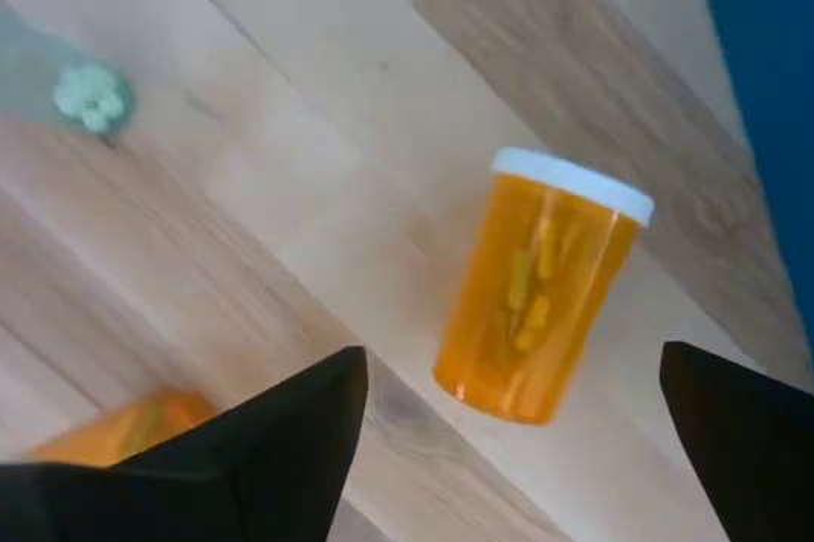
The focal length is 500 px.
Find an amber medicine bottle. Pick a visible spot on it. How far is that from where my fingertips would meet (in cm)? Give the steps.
Where the fingertips would meet: pixel (512, 366), depth ≈ 11.0 cm
Amber medicine bottle: pixel (541, 286), depth ≈ 12.7 cm
Forward = object depth − fingertip depth = 12.7 − 11.0 = 1.7 cm
Right of the fingertips ≈ 0.9 cm
Down from the fingertips ≈ -1.7 cm
Straight-line distance = √(forward² + right² + down²) = √(1.7² + 0.9² + (-1.7)²) = 2.6 cm
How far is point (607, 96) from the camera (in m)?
0.159
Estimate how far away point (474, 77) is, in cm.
15.7
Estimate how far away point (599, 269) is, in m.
0.127
